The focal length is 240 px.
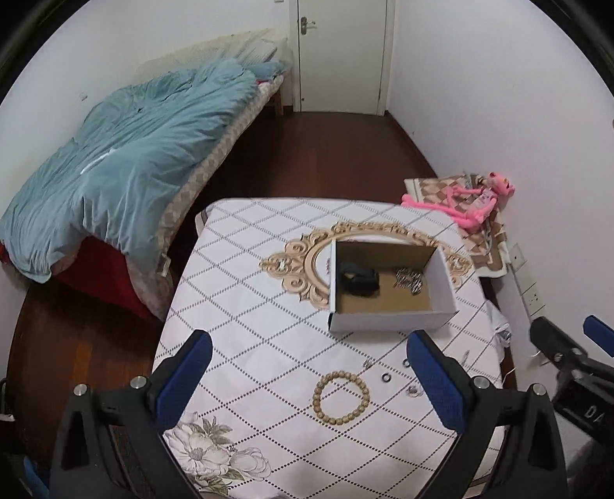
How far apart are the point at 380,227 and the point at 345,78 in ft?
7.074

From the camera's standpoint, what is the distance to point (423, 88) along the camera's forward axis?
1251mm

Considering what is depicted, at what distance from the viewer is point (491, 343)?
30.0 centimetres

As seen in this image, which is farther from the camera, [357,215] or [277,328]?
[357,215]

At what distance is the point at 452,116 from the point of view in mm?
982

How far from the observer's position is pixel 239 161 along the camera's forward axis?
4.948ft

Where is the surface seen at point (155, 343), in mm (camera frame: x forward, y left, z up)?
(733, 586, -352)

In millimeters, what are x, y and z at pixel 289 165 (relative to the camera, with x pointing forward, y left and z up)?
(1452, 108, 531)

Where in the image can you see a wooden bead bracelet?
[340,398]

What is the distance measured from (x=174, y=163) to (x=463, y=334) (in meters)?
0.726

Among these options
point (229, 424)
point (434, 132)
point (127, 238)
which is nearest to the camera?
point (229, 424)

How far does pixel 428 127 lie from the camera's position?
1316 millimetres

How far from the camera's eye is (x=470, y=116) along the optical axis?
2.727 feet

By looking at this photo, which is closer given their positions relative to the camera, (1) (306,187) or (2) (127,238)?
(2) (127,238)

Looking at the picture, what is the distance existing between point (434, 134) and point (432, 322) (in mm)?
1409

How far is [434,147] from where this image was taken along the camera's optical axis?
1270 millimetres

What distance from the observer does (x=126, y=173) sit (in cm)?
39.9

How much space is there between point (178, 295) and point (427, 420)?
0.448 m
